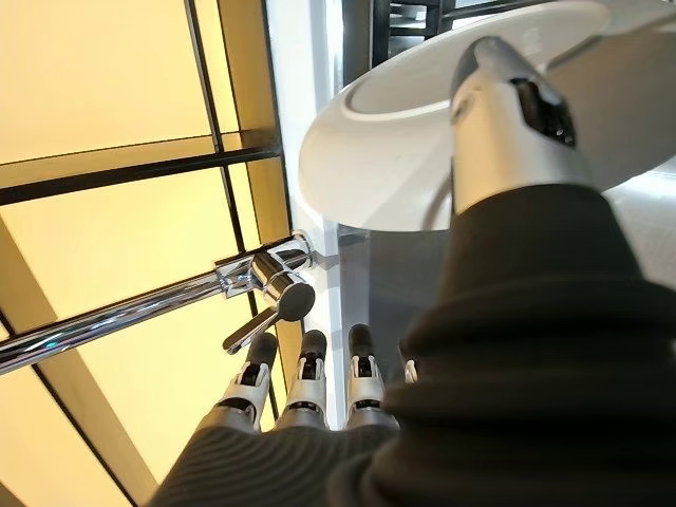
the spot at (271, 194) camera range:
39 cm
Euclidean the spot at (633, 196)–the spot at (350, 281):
29 cm
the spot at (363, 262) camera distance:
35 cm
